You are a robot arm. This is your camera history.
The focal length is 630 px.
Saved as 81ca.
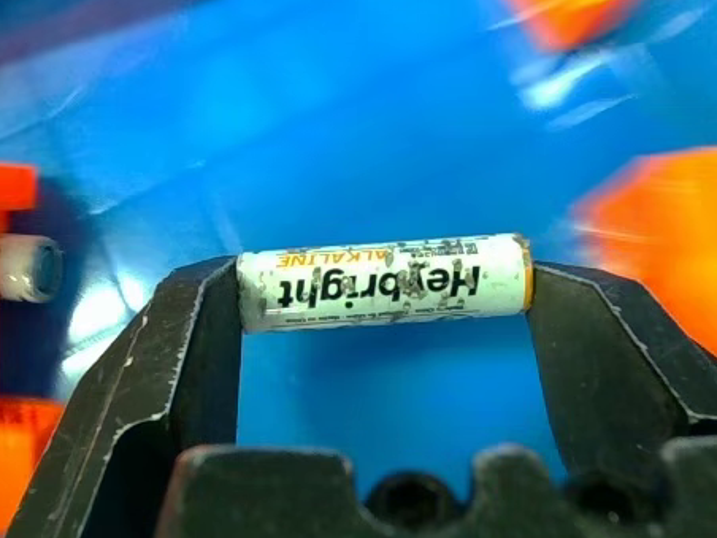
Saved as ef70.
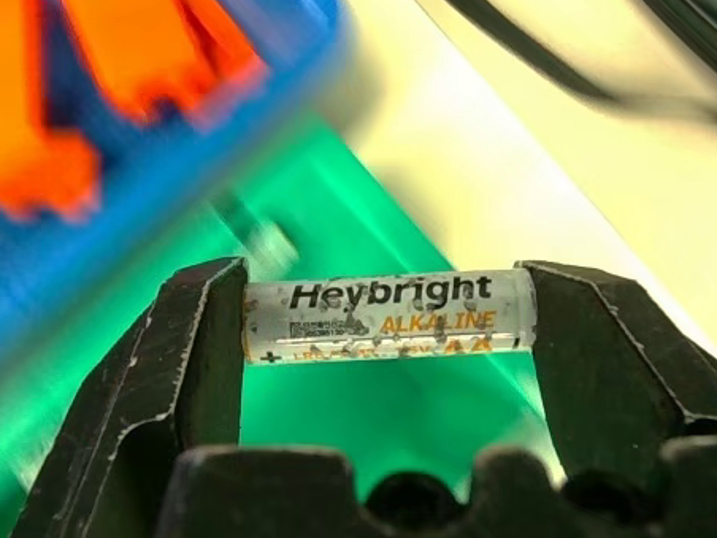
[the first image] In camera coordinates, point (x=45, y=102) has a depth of 134 mm.
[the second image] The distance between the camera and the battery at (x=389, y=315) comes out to 103 mm.
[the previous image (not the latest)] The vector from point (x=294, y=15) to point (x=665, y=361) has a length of 111 mm.
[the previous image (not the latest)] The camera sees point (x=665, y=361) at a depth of 71 mm.
